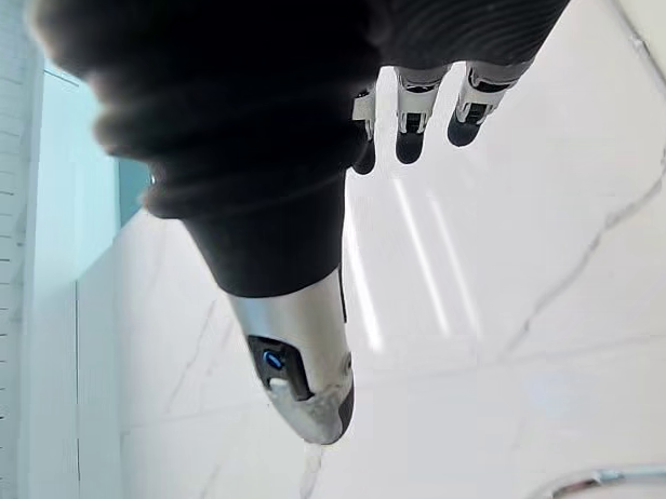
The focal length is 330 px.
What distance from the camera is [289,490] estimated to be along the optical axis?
789 mm

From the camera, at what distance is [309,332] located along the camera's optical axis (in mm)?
69

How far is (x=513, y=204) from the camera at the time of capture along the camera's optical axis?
53.1cm

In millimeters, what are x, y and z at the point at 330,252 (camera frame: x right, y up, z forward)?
(-1, -1, 64)

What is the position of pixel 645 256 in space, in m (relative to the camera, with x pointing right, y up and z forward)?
(0.407, -0.009, 0.430)

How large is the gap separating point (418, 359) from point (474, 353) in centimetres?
10.0

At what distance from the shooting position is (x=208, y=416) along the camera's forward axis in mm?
1039

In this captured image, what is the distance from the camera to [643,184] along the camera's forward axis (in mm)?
440

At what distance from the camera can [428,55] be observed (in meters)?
0.067

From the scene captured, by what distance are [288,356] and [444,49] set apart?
0.069 metres

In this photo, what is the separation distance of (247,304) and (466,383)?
1.880 ft

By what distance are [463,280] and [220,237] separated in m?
0.562

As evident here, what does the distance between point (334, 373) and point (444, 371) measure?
0.557 m

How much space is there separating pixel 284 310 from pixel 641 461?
58.5cm

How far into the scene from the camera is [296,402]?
7.5 cm

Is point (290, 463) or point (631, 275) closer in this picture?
point (631, 275)

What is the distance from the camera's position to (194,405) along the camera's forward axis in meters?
1.097

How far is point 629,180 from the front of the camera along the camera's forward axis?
45.0 cm

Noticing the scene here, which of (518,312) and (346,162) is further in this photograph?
(518,312)

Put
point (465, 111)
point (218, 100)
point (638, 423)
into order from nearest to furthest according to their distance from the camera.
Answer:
point (218, 100) → point (465, 111) → point (638, 423)

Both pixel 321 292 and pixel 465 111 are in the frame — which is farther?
pixel 465 111

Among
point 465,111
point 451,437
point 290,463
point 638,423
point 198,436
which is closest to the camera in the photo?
point 465,111

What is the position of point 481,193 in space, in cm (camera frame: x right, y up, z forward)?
(25.1, 9.3, 56.2)
